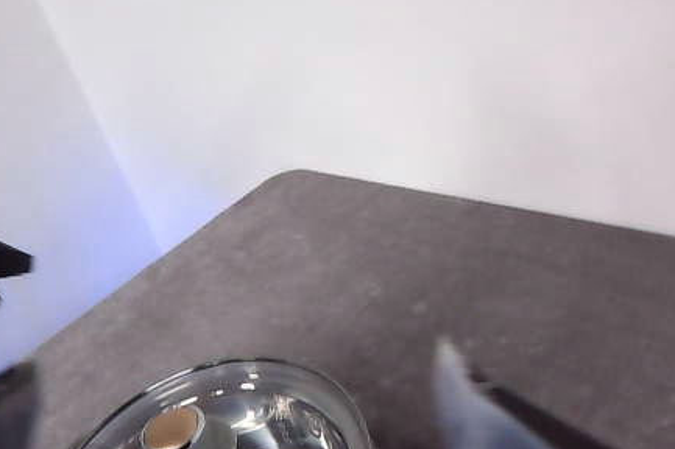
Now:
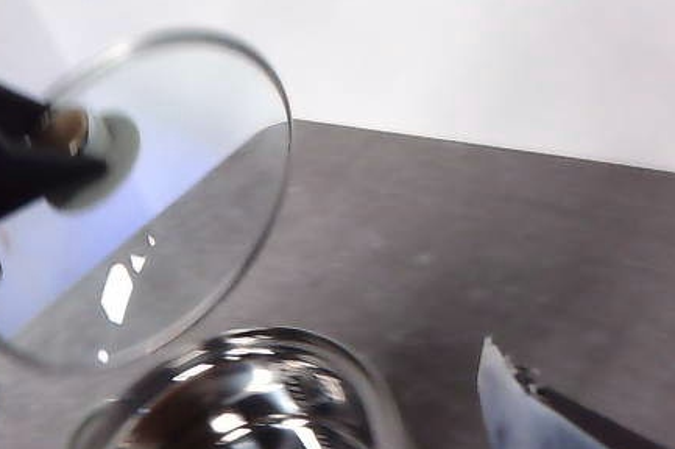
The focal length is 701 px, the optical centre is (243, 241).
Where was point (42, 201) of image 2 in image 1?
moved
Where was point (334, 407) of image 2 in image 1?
[317, 445]
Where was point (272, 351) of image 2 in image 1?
[259, 386]
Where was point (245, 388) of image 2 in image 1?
[231, 425]
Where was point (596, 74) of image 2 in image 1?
[589, 137]
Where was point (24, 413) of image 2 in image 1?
hidden
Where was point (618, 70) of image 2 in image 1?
[610, 134]
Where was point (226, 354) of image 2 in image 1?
[214, 387]
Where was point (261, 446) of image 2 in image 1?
out of view
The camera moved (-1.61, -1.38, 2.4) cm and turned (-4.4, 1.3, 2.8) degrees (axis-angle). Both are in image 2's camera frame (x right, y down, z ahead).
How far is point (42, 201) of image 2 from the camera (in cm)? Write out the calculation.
Match in image 1: it moved, so can't triangulate
Depth ≈ 43.1 cm
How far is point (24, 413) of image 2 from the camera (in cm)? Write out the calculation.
Match in image 1: hidden, so can't triangulate
Depth ≈ 79.6 cm
